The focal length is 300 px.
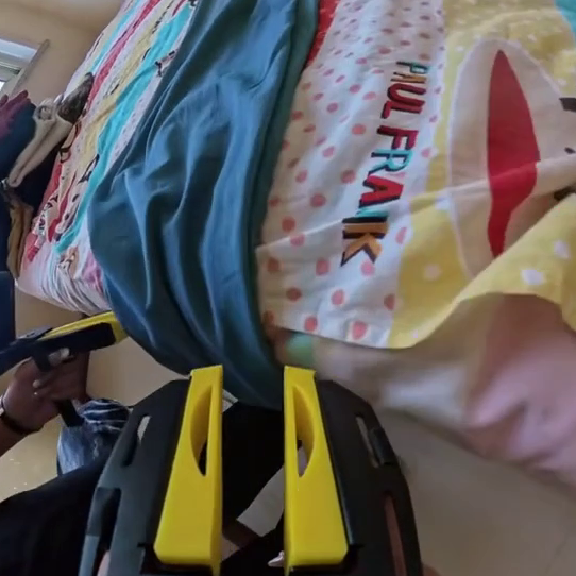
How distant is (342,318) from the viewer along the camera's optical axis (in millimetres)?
125

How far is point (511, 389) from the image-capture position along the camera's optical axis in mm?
91

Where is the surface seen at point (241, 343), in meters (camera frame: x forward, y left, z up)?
(0.148, 0.023, -0.028)

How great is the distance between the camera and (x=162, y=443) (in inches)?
2.76

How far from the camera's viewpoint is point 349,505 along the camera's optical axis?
5.8 centimetres

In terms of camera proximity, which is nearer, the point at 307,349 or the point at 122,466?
the point at 122,466

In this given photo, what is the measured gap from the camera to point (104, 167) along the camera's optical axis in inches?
14.32

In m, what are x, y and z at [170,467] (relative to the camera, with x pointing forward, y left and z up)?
(0.063, 0.030, -0.045)

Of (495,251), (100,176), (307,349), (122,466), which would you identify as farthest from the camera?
(100,176)

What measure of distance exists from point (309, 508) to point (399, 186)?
4.74 inches

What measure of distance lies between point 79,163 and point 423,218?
1.885ft

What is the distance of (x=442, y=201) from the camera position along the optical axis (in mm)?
107

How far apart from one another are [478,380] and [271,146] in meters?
0.148

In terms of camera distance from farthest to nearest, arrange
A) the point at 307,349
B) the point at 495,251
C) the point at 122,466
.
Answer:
the point at 307,349 → the point at 495,251 → the point at 122,466

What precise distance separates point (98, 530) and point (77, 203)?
48.5 centimetres

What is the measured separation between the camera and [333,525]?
5.3 cm

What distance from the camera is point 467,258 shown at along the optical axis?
0.100 metres

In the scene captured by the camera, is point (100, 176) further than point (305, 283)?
Yes

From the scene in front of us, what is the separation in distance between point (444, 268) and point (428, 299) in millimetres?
13

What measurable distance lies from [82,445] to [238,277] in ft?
1.961

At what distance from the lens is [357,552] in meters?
0.047

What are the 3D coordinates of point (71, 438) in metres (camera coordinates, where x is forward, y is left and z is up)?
(0.496, 0.491, -0.309)
